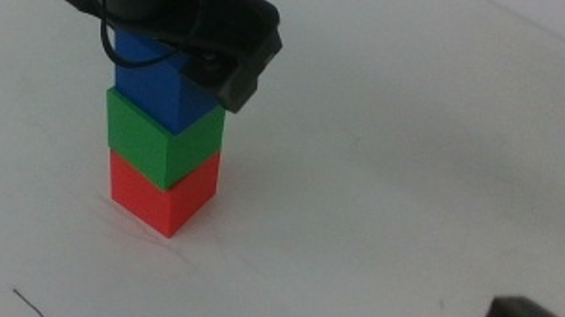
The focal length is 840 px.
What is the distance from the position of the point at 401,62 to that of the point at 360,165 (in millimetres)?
112

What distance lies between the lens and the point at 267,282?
1.748 feet

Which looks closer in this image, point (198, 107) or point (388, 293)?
point (198, 107)

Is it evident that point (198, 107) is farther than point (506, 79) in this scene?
No

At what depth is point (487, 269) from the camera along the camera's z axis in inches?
22.33

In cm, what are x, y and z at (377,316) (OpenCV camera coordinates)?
(5.7, 9.6, 53.2)

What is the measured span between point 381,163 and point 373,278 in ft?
0.311

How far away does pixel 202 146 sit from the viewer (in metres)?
0.502

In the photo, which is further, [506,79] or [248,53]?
[506,79]

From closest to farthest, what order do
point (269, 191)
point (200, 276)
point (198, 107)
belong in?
point (198, 107), point (200, 276), point (269, 191)

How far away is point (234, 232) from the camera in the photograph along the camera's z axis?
0.552 metres

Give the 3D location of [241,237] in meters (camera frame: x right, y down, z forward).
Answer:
(-0.027, 0.051, 0.550)

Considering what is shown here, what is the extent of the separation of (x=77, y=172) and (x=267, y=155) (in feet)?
0.436

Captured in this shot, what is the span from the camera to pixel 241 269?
1.757 feet

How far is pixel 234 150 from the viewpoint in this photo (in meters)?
0.594

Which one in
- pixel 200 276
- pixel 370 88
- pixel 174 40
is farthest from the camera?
pixel 370 88

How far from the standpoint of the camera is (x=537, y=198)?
611 millimetres

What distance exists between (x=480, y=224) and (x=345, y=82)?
14.4 centimetres

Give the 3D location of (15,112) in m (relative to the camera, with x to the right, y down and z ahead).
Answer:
(-0.189, -0.032, 0.584)

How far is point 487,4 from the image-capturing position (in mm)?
731

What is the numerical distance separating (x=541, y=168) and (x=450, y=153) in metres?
0.065

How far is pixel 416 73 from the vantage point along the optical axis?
667 millimetres

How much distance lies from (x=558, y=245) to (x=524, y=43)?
0.630 ft
